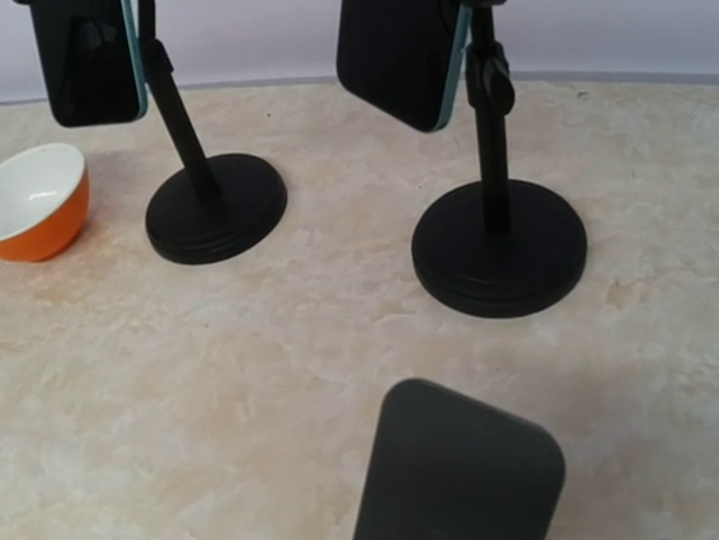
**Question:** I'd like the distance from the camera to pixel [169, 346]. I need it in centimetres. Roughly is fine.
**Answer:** 42

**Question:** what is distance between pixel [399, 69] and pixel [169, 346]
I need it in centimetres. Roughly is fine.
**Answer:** 24

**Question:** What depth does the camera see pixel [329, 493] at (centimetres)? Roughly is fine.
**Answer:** 33

